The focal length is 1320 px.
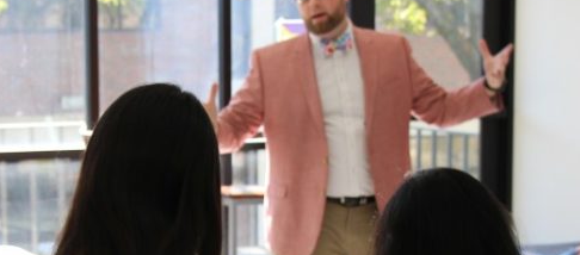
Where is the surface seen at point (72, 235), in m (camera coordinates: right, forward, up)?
(-0.32, 1.92, -0.16)

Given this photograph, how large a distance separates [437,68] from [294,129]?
8.02 feet

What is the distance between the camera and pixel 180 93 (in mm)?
1936

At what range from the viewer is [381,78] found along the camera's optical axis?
4600 millimetres

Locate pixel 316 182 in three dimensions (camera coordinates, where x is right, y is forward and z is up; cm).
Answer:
(9, 449, -19)

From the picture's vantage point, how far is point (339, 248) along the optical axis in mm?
4516

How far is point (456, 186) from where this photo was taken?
2096 mm

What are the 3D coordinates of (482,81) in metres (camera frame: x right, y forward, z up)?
(0.67, 4.66, 0.16)

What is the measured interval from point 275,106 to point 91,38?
2482 millimetres

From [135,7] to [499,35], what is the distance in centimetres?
210

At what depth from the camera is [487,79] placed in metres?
4.56

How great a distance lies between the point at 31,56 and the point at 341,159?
2.80 m

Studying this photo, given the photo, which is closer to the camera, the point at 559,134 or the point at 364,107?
the point at 364,107

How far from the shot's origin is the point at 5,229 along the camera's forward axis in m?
6.84

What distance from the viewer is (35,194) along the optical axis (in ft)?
22.6

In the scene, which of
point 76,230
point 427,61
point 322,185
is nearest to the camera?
point 76,230

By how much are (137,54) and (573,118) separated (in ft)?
7.64

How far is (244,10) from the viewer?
7214 millimetres

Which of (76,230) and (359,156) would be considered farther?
(359,156)

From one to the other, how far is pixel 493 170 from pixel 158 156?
6.00 metres

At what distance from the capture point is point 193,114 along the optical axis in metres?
1.91

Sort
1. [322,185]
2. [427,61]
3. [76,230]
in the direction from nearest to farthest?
[76,230] < [322,185] < [427,61]

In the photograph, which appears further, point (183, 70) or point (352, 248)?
point (183, 70)
